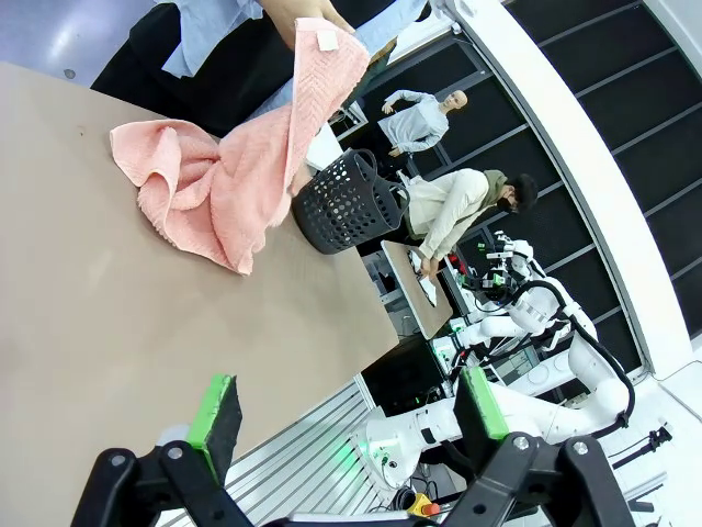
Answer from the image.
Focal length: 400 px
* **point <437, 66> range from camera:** 483.0 centimeters
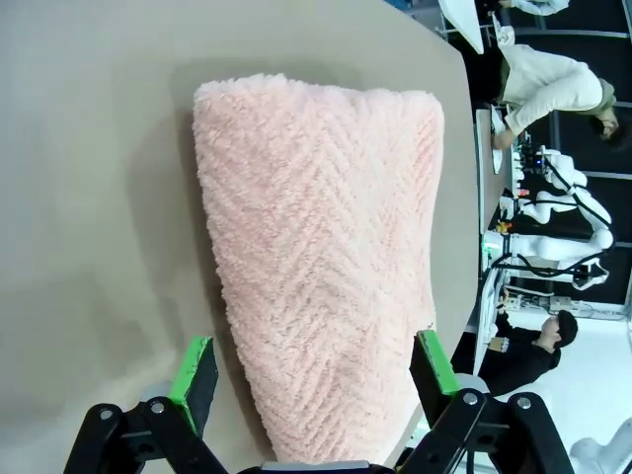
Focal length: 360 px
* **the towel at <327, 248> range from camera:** 16.0 centimeters
